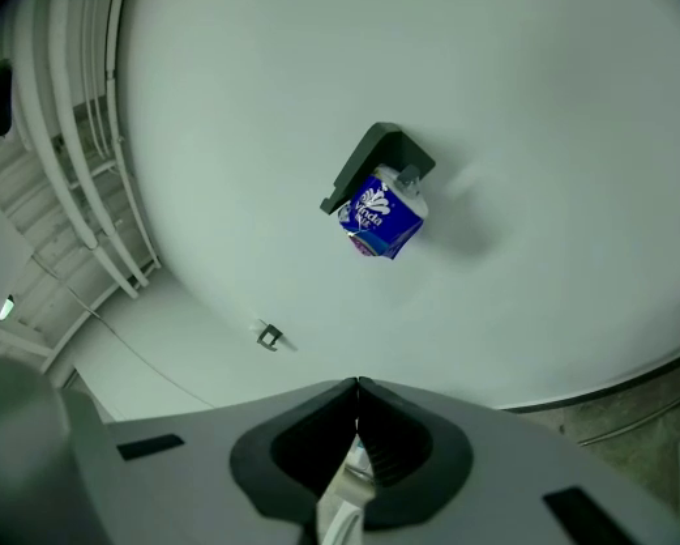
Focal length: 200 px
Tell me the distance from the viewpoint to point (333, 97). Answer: around 287 mm
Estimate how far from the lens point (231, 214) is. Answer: around 653 mm
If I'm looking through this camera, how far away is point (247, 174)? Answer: around 501 mm
